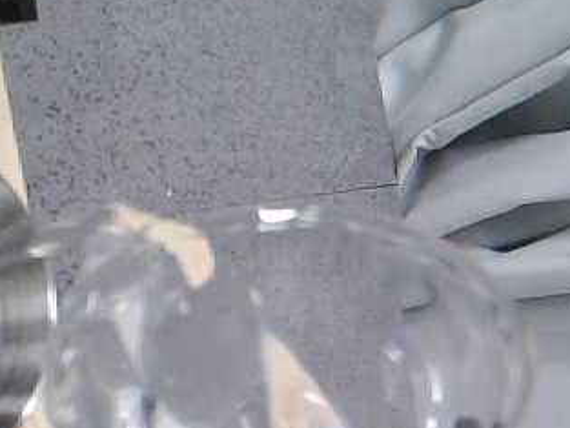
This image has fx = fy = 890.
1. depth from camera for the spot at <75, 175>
349 mm
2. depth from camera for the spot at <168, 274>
166 mm
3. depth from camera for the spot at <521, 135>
545 mm
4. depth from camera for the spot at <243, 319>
160 mm
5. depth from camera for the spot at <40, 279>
128 mm
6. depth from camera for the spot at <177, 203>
394 mm
